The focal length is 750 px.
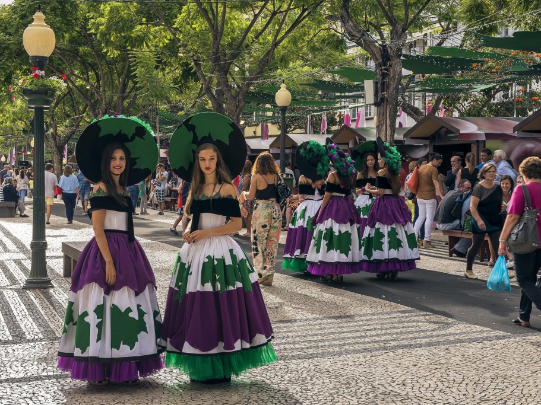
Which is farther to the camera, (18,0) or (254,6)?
(18,0)

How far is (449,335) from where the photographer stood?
6.65 meters

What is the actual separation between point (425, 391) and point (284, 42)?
67.3ft

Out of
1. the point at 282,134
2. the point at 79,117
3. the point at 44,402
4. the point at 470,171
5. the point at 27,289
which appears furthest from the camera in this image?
the point at 79,117

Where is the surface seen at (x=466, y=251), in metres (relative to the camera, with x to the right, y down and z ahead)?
(3.29, 0.82, 12.51)

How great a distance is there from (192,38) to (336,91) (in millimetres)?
5421

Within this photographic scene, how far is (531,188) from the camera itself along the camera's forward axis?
7.13m

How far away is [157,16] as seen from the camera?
25921mm

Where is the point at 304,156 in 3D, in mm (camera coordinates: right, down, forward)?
(474, -629, 10262)

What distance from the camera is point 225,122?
17.7 ft

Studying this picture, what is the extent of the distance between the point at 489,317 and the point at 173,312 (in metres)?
3.78

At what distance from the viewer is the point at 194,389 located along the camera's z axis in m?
4.99

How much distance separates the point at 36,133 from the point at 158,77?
62.3 feet

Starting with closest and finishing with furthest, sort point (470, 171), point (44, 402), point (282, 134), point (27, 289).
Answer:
1. point (44, 402)
2. point (27, 289)
3. point (470, 171)
4. point (282, 134)

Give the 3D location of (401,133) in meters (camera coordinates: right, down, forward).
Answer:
(4.11, -2.16, 23.36)

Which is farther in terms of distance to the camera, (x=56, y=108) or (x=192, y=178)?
(x=56, y=108)

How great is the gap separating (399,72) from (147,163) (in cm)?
1265

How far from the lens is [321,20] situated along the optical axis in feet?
75.1

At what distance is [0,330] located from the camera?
6.92 metres

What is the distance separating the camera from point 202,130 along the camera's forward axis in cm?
539

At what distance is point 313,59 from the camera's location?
2886 centimetres

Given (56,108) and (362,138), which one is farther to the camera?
(56,108)

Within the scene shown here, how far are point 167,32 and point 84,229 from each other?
31.8 feet
